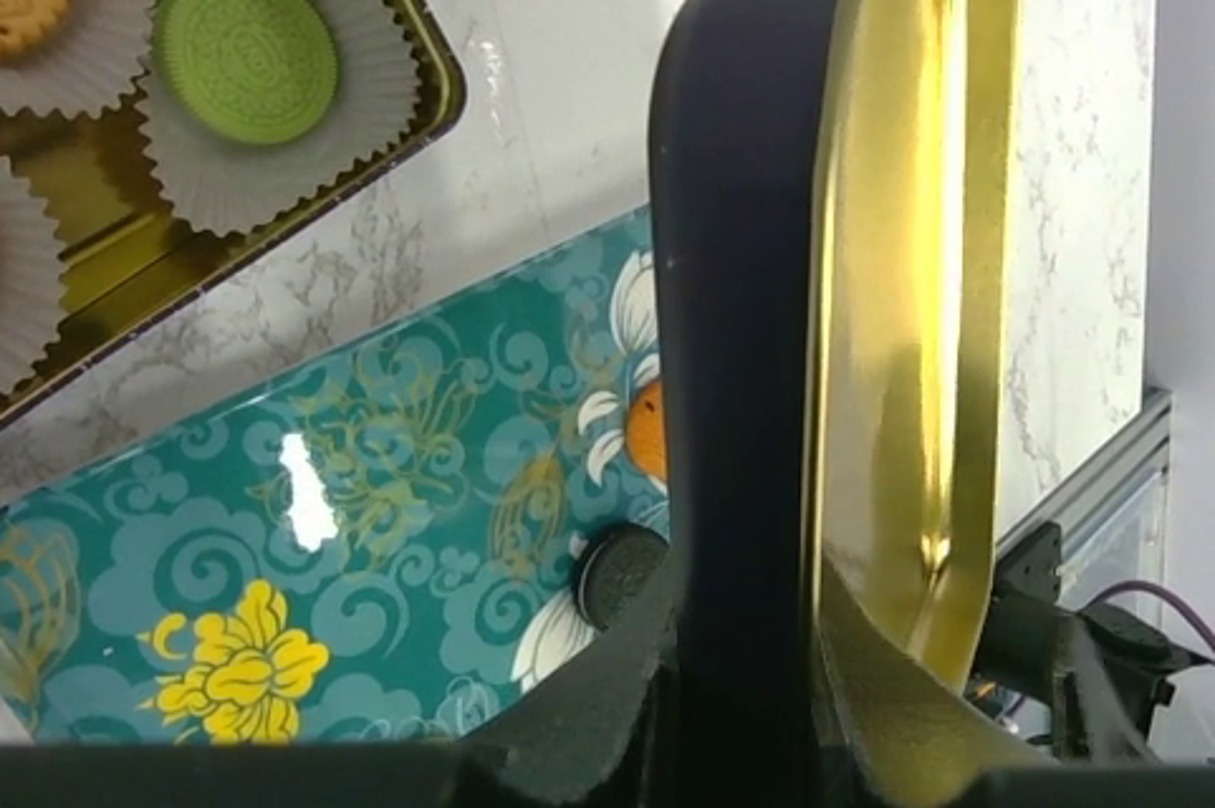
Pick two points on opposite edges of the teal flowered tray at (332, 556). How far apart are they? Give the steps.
Physical span ≈ 21.0 cm
Opposite edges: (21, 717), (621, 439)
Span in the image = √((621 − 21)² + (717 − 439)²) = 661 px
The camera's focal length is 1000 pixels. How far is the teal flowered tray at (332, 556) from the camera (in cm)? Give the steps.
Depth = focal length × physical span / span in the image = 1000 × 21.0 / 661 = 31.8 cm
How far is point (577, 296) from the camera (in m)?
0.369
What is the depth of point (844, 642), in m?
0.098
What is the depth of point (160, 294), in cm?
23.4
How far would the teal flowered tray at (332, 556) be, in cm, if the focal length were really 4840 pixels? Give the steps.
Depth = focal length × physical span / span in the image = 4840 × 21.0 / 661 = 153.8 cm
